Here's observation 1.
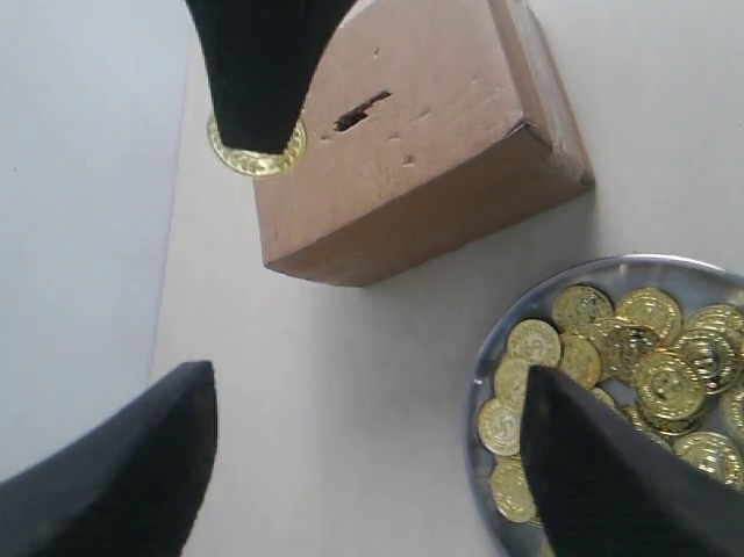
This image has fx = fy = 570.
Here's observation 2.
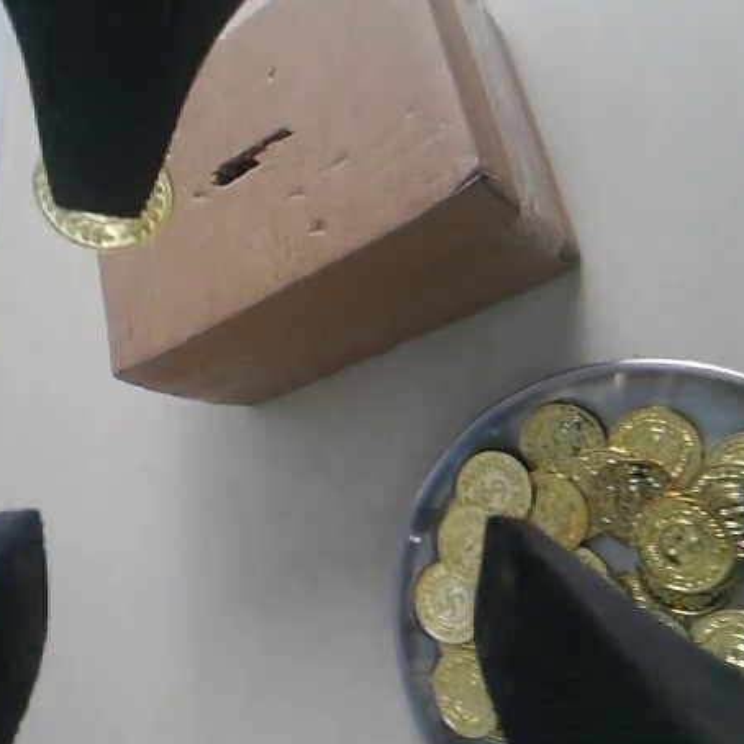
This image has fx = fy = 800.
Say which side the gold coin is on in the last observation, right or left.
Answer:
Right.
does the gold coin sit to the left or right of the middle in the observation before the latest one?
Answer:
Right.
